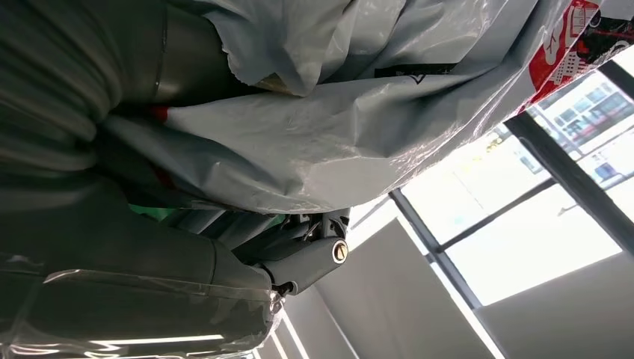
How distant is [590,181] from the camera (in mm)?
1597

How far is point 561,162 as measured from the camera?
1.675m

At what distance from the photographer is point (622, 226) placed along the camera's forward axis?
4.975ft
